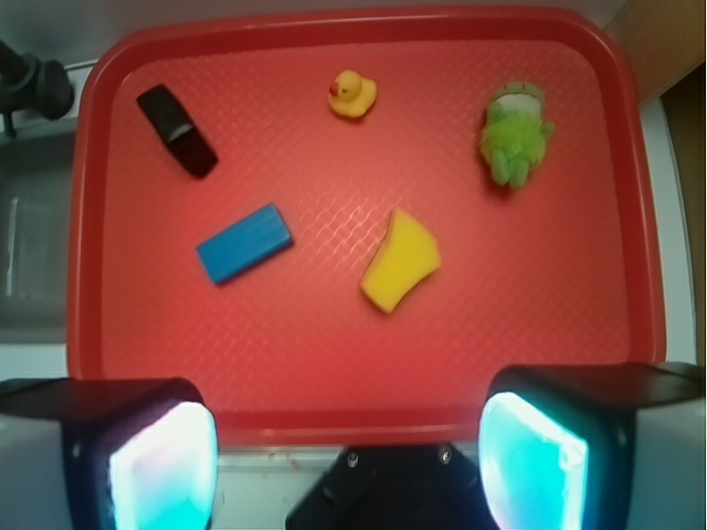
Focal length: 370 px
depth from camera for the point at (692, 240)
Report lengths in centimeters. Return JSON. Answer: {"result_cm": 25.2}
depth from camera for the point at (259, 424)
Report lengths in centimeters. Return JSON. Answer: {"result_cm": 23.9}
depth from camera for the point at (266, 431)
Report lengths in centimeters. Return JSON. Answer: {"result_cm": 23.4}
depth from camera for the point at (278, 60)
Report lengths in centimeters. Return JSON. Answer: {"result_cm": 26.9}
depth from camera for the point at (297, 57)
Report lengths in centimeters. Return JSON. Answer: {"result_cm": 26.8}
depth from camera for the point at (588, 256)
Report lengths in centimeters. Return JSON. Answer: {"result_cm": 24.9}
